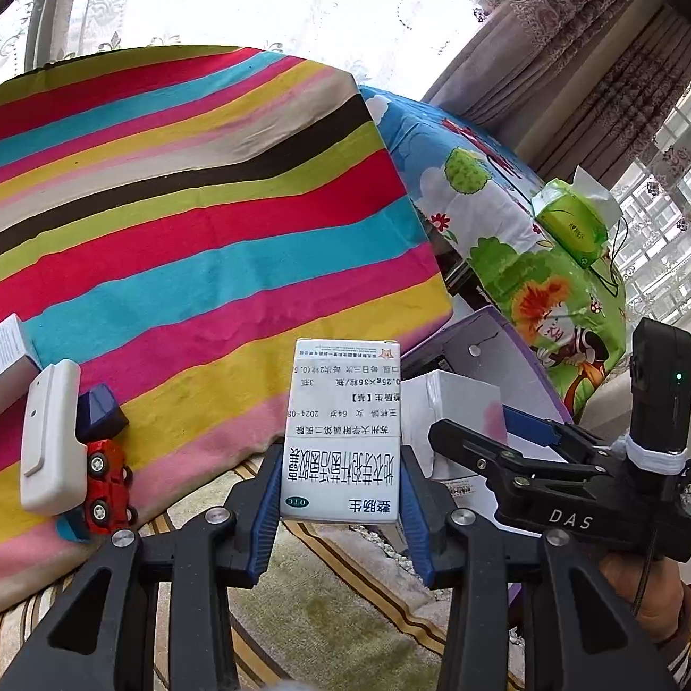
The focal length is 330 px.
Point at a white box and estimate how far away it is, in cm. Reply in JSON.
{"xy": [342, 430], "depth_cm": 10.9}
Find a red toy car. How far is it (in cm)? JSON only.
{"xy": [106, 507], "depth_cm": 12.5}
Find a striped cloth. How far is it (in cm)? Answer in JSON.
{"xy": [174, 212], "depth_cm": 27.9}
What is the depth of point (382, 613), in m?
0.123
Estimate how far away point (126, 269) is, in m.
0.229
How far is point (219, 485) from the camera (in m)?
0.181
